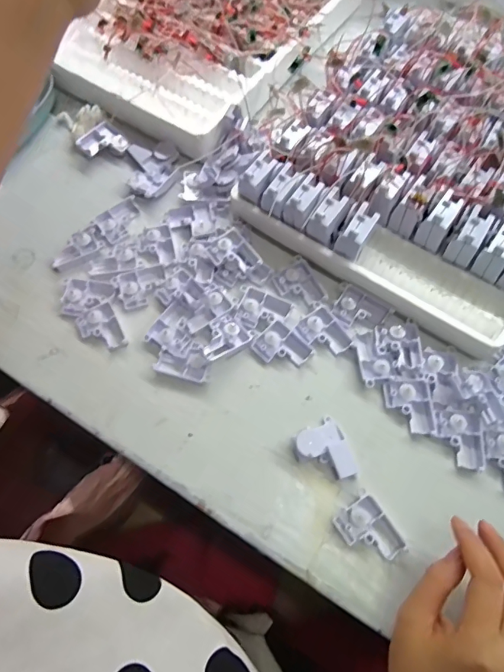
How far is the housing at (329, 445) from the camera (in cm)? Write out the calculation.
Endpoints: (325, 418), (354, 476)
Physical size: about 5.2 cm
Size in pixels = sqrt((354 - 325)^2 + (476 - 418)^2) = 65 px
Focal length: about 450 px
Depth = focal length * physical size / size in pixels = 450 * 5.2 / 65 = 36.0 cm
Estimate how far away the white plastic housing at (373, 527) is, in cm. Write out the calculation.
Endpoints: (352, 503), (391, 560)
Physical size: about 5.2 cm
Size in pixels = sqrt((391 - 352)^2 + (560 - 503)^2) = 69 px
Depth = focal length * physical size / size in pixels = 450 * 5.2 / 69 = 33.9 cm
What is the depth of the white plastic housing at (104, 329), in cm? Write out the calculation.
Endpoints: (93, 307), (113, 349)
Physical size: about 4.3 cm
Size in pixels = sqrt((113 - 93)^2 + (349 - 307)^2) = 47 px
Depth = focal length * physical size / size in pixels = 450 * 4.3 / 47 = 41.2 cm
